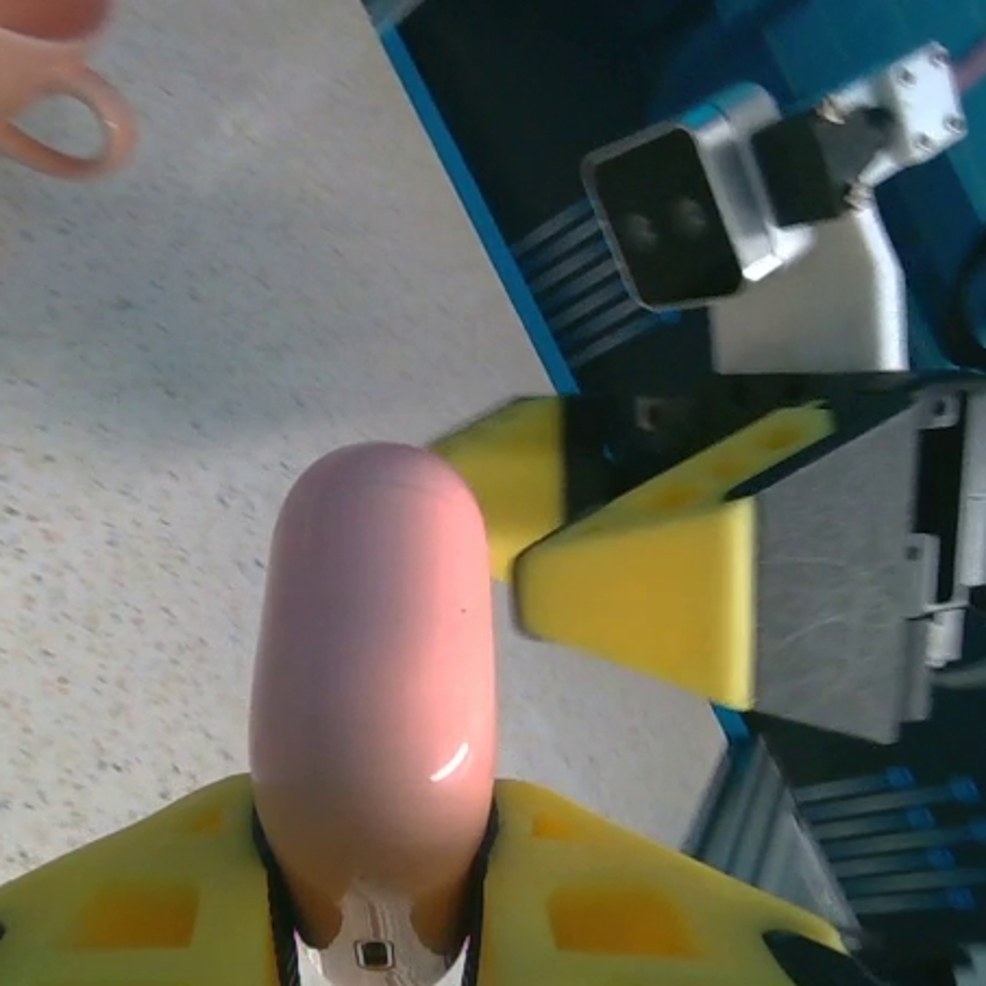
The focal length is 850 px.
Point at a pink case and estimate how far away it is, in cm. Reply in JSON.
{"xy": [373, 719], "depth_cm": 6.4}
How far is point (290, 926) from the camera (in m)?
0.07
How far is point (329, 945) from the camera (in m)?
0.08
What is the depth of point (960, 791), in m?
0.66
